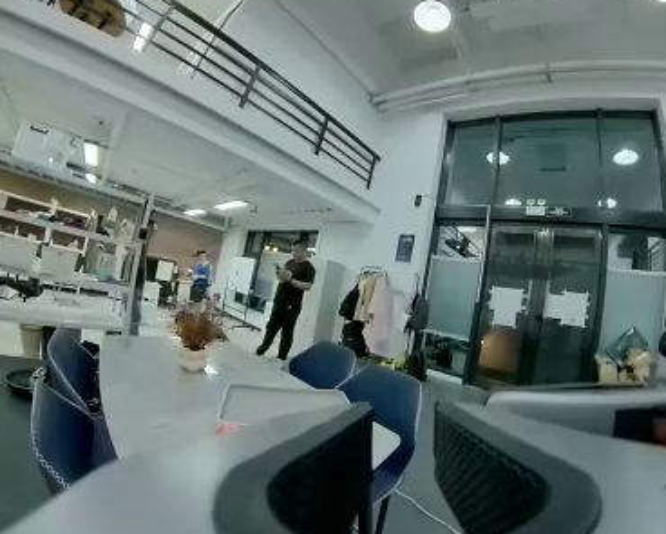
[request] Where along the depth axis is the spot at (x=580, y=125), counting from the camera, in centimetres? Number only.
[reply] 278.8
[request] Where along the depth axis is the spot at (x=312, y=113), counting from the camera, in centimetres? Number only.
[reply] 388.9
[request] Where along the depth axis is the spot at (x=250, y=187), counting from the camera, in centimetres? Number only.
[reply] 461.7
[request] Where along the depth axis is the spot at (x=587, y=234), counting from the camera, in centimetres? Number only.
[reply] 258.4
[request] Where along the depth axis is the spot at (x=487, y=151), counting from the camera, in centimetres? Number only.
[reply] 381.3
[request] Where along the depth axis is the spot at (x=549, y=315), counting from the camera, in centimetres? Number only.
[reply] 279.3
